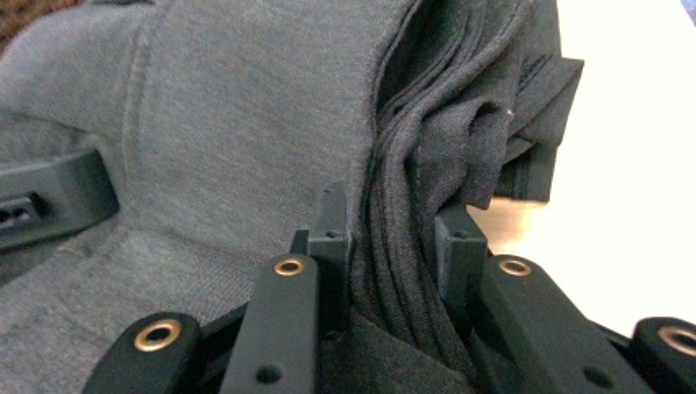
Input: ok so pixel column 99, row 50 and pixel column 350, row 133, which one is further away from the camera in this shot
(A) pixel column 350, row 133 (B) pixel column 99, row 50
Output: (B) pixel column 99, row 50
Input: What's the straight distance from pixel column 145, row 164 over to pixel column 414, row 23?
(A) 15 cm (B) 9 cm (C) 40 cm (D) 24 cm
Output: (B) 9 cm
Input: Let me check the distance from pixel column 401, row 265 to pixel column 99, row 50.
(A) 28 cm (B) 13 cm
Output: (B) 13 cm
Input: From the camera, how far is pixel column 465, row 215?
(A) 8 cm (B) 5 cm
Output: (A) 8 cm
